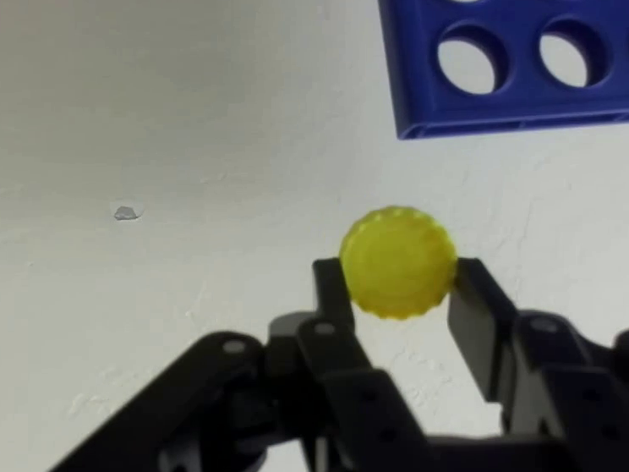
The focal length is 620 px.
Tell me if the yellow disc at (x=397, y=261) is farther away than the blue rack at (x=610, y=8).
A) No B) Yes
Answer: A
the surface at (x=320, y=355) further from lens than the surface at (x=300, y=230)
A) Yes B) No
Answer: B
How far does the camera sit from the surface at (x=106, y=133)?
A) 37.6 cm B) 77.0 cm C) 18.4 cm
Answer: A
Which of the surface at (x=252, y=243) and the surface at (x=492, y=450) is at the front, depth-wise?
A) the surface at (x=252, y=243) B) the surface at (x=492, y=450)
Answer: B
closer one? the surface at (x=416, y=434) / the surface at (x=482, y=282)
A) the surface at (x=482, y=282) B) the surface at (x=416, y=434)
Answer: B
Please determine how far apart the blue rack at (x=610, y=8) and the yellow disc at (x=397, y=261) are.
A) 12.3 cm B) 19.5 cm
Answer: A
